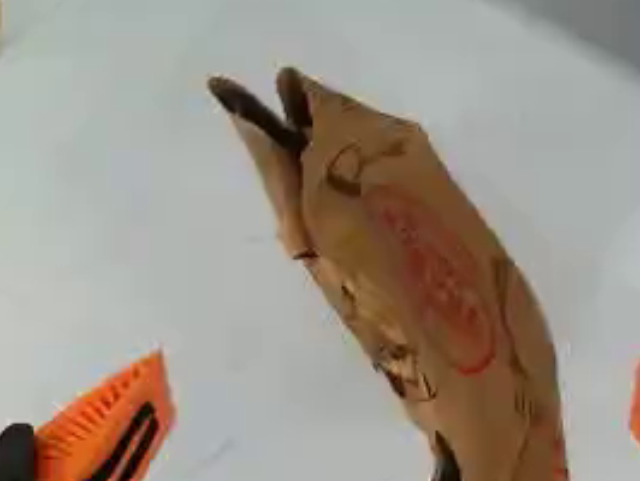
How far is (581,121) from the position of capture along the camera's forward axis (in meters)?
0.64

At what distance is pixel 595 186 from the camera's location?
0.63 m

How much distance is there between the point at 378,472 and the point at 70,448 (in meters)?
0.58

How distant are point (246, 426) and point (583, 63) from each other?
22.64 inches

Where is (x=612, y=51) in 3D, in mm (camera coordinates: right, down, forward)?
(338, -219, 631)

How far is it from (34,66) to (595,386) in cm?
74.8

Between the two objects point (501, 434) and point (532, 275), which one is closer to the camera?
point (501, 434)

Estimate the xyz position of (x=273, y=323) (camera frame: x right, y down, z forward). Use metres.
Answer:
(-0.052, 0.097, 0.681)

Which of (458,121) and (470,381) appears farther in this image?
(458,121)

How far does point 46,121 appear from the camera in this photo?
72.1cm

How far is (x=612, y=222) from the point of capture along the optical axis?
628mm

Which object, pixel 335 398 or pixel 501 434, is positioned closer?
pixel 501 434

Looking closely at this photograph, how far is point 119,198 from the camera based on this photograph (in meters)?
0.71

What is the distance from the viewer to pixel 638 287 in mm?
622

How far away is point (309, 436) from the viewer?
0.67 meters

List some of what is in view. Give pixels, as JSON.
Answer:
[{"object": "crumpled bag", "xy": [443, 304]}]

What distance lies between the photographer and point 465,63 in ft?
2.15

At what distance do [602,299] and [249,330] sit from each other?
0.41 m
